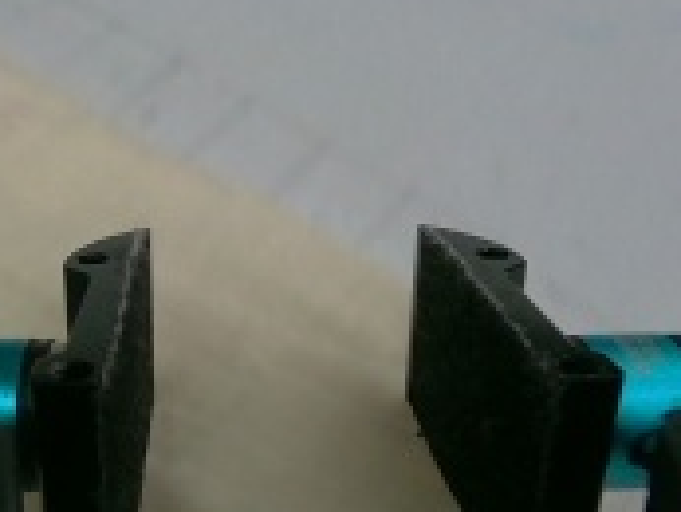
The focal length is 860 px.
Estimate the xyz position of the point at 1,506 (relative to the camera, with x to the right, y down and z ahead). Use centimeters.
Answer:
(-2.4, 1.8, 5.7)

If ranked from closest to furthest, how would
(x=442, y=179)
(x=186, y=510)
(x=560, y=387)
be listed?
(x=560, y=387)
(x=186, y=510)
(x=442, y=179)

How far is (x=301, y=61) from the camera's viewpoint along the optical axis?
0.188 metres

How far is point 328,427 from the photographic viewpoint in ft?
0.445

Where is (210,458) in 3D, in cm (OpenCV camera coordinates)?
(-2.0, 3.1, 12.9)

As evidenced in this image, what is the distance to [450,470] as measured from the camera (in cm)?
9.7

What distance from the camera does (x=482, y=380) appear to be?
0.088 meters

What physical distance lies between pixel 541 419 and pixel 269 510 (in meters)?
0.062

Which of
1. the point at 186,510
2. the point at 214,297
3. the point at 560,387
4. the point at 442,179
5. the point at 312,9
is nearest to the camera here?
the point at 560,387

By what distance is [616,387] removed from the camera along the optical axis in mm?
73

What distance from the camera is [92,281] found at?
8.9 centimetres

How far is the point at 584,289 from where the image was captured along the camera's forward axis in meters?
0.159

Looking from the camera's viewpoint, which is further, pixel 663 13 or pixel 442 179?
pixel 663 13

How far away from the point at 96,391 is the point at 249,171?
10.3cm

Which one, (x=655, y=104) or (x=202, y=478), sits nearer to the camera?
(x=202, y=478)

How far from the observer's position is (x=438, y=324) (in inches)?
3.97

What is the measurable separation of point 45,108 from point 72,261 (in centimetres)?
9.1

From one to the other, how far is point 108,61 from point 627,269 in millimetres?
112

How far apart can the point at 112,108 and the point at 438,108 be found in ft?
0.222

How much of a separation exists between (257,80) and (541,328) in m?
0.117

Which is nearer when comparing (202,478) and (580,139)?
(202,478)

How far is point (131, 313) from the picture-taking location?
8.8 cm

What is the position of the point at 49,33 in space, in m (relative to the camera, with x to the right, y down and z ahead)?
(-0.066, -0.051, 0.187)
